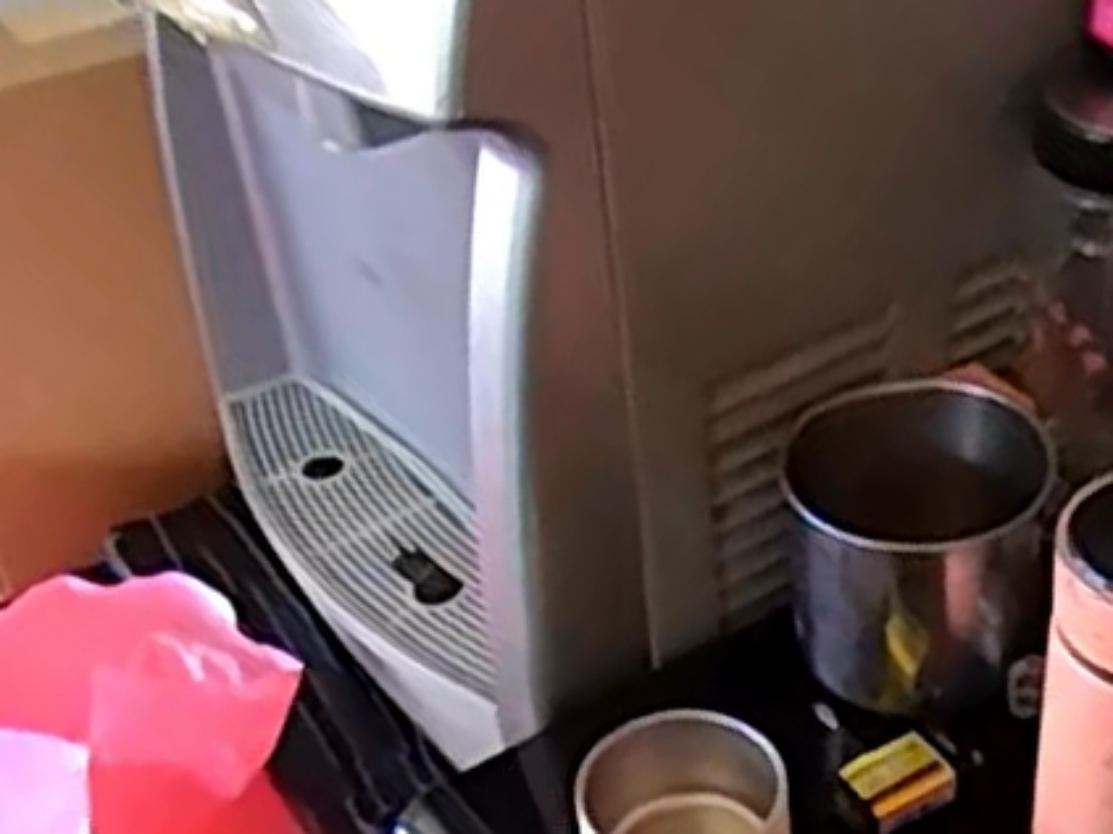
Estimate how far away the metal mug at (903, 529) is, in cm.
62.0
